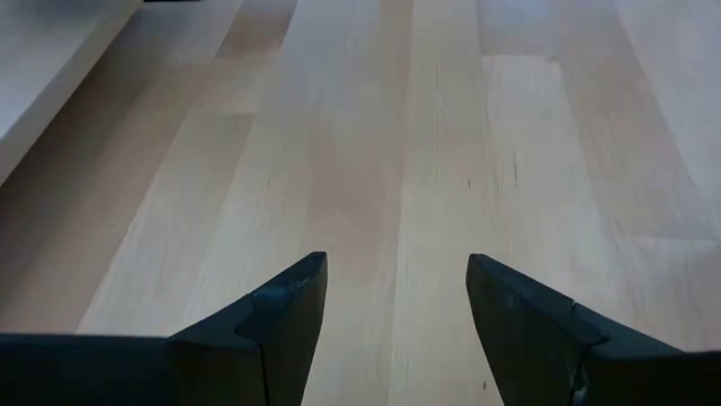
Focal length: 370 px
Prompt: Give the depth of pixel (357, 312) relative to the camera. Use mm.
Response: 156 mm.

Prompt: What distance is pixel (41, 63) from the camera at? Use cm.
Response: 19.8 cm.

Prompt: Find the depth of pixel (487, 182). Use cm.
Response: 18.4 cm.

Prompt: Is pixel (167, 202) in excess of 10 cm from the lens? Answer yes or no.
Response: Yes.

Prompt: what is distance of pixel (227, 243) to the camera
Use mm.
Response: 179 mm.

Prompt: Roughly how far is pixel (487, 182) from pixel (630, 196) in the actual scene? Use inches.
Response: 2.6 in.

